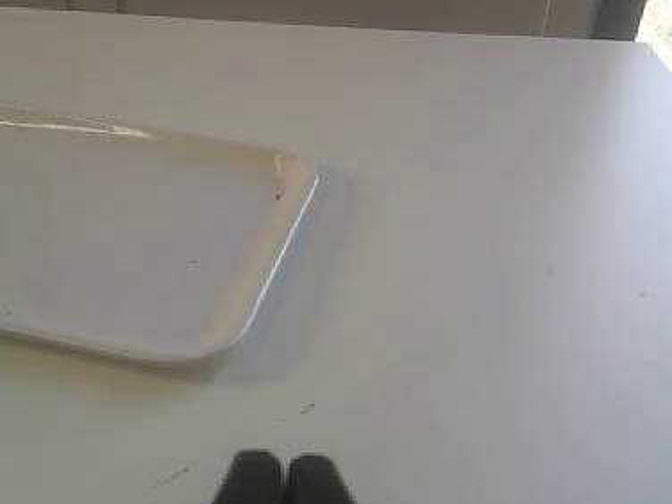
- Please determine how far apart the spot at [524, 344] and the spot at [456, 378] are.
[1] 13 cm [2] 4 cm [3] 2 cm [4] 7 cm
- [2] 4 cm
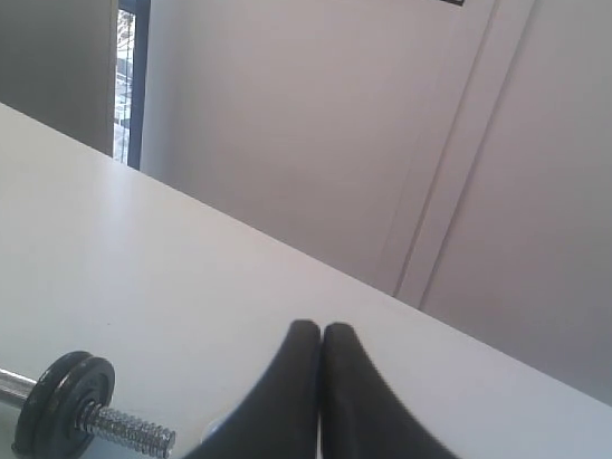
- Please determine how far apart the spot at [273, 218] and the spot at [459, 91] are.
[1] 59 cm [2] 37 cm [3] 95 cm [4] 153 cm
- [1] 59 cm
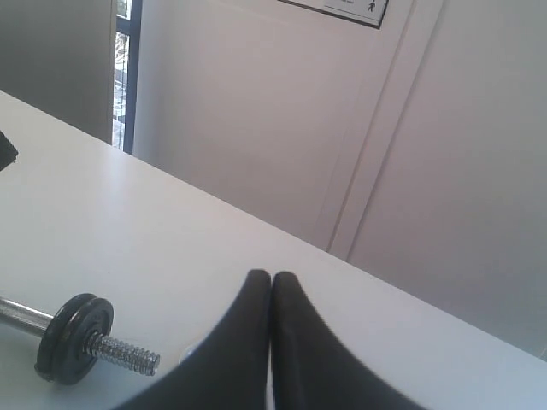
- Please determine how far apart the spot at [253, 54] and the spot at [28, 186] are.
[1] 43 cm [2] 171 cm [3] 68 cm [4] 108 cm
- [3] 68 cm
